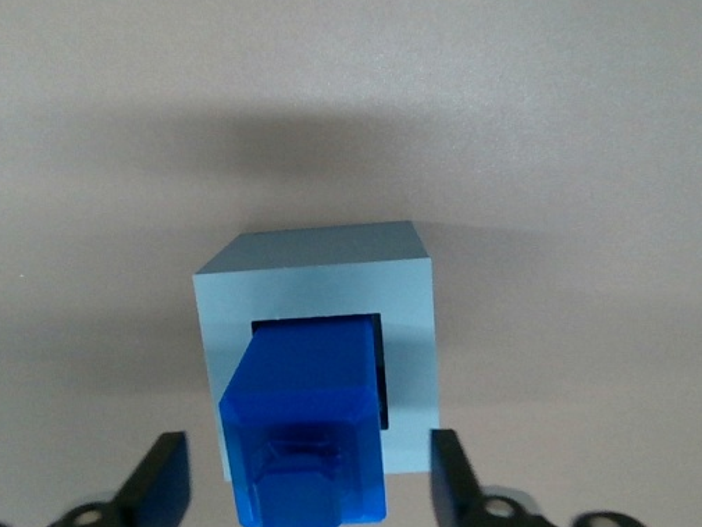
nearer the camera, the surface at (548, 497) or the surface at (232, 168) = the surface at (232, 168)
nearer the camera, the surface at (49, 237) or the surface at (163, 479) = the surface at (163, 479)
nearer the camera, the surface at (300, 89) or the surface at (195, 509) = the surface at (300, 89)
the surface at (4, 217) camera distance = 0.277 m
